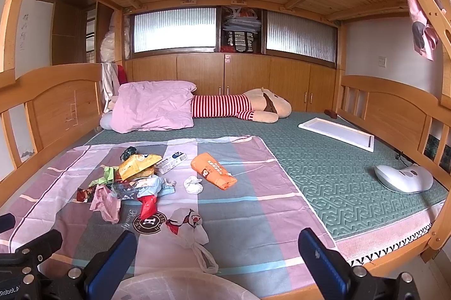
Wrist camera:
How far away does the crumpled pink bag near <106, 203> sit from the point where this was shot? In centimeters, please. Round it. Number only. 42
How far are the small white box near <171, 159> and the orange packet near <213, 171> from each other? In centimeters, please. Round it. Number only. 18
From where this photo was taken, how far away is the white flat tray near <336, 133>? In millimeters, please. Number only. 1070
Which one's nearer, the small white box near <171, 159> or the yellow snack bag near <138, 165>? yellow snack bag
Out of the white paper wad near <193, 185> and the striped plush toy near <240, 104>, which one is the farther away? striped plush toy
